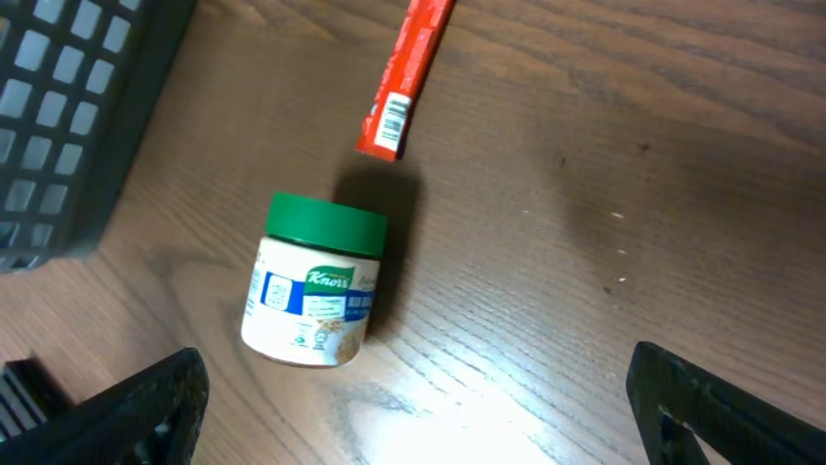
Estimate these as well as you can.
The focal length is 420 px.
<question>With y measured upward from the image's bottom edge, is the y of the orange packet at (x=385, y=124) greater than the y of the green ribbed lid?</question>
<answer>yes</answer>
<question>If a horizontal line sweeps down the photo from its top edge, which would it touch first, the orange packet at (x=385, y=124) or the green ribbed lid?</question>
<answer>the orange packet</answer>
